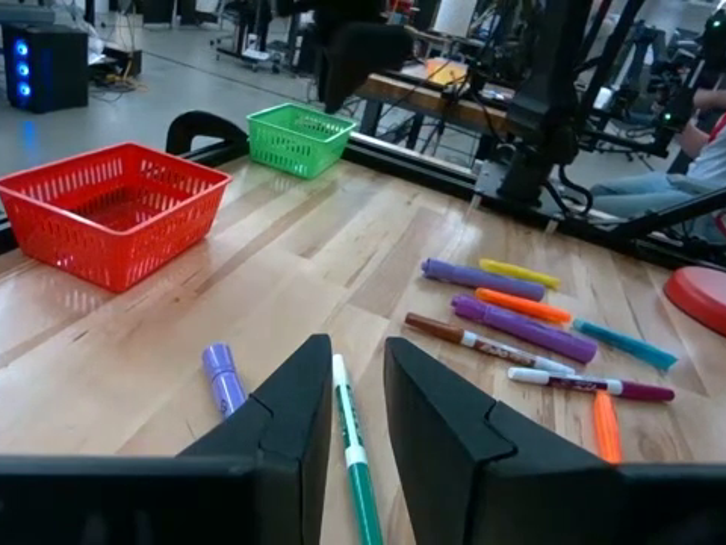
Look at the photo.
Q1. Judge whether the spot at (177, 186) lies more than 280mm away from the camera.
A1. Yes

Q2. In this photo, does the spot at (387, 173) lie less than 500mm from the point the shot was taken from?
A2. No

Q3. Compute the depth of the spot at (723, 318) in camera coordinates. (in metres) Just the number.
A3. 0.566

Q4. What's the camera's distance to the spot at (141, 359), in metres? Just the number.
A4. 0.289

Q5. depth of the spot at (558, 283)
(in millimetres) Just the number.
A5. 556

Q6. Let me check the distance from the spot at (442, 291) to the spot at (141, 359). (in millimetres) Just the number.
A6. 282

